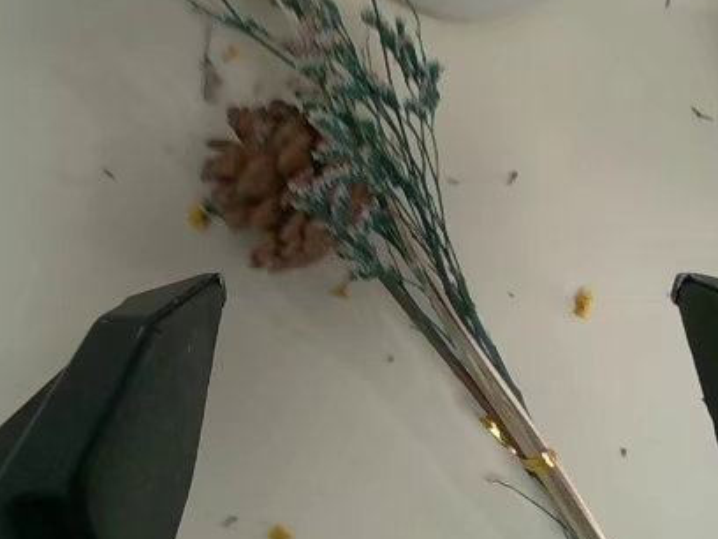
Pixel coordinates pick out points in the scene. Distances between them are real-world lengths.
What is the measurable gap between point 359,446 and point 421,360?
0.028 metres

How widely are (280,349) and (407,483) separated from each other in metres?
0.048

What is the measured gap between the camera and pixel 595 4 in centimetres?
23.0

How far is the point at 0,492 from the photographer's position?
0.062 metres

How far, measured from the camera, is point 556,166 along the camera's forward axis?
213 mm

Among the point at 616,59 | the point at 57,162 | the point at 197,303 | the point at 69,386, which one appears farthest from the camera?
the point at 616,59

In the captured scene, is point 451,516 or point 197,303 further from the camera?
point 451,516

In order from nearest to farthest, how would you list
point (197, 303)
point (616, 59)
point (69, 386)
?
point (69, 386) < point (197, 303) < point (616, 59)

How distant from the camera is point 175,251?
7.22 inches

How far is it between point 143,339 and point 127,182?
0.388 ft

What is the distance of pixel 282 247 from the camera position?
7.18 inches

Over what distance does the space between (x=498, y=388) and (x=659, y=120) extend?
10.8 cm

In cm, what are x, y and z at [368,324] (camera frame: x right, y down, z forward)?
(0.3, 1.5, 18.9)

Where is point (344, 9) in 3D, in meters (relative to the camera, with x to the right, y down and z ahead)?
(-0.005, -0.078, 0.207)

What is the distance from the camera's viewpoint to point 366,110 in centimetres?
19.4

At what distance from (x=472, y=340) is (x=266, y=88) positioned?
0.092 meters

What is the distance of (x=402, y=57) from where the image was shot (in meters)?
0.197

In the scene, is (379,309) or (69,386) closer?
(69,386)

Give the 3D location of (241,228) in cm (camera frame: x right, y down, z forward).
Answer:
(-3.1, -1.1, 18.7)

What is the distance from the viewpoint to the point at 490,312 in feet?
0.646

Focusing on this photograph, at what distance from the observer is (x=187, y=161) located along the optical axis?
189 millimetres

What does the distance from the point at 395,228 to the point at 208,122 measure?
0.060 m
